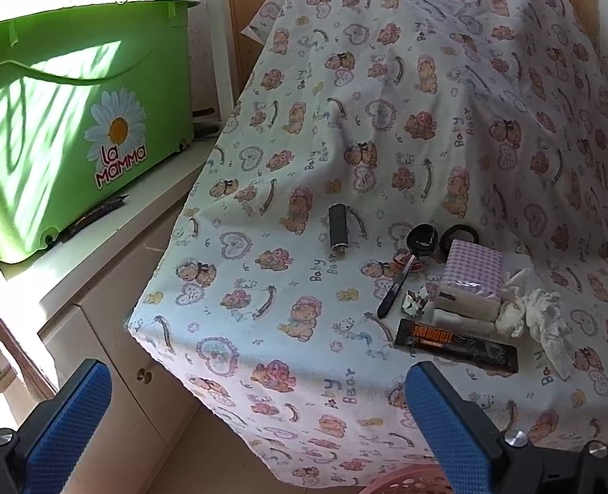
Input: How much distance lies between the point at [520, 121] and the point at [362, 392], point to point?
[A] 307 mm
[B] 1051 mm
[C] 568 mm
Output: A
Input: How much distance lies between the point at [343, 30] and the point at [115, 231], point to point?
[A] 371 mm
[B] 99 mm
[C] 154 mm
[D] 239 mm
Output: A
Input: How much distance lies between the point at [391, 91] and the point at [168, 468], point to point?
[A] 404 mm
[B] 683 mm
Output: B
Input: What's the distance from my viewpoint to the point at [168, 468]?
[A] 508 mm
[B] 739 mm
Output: A
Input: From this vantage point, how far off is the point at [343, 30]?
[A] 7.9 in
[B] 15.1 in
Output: B
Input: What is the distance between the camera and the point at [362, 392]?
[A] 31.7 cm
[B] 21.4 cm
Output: B
